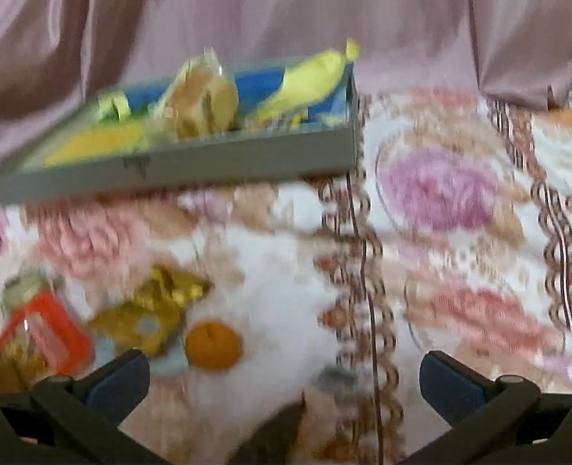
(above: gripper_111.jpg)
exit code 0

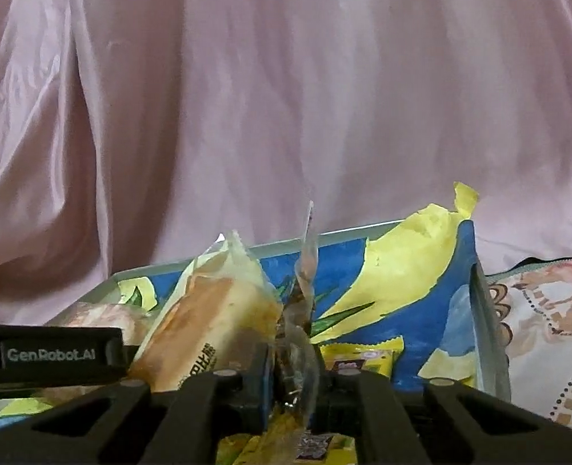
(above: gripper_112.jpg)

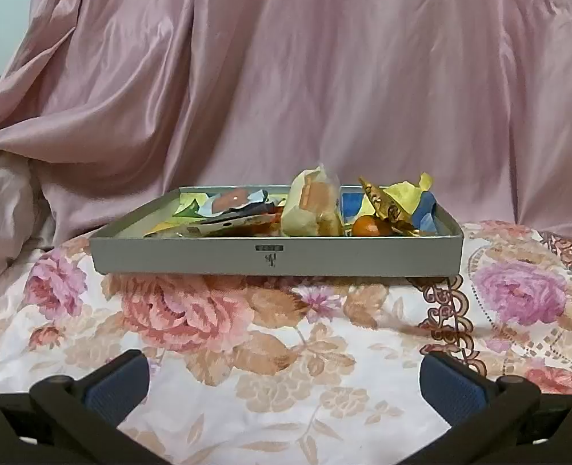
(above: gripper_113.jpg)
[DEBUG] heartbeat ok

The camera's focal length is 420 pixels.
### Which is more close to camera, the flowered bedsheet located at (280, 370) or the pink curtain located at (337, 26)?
flowered bedsheet

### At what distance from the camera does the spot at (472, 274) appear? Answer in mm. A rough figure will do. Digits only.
361

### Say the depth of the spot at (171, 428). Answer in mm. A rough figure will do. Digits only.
267

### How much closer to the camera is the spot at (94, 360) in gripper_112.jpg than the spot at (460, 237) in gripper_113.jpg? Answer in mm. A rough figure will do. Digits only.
208

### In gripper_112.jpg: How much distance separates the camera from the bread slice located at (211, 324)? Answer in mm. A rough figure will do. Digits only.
183

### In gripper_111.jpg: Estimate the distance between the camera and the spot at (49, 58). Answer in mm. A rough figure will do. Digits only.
488

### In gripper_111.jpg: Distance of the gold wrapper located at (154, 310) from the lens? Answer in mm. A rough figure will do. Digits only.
283

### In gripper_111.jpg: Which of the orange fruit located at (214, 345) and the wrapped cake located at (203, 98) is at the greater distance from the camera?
wrapped cake

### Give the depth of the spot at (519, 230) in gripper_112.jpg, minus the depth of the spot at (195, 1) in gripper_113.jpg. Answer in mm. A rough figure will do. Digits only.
-166

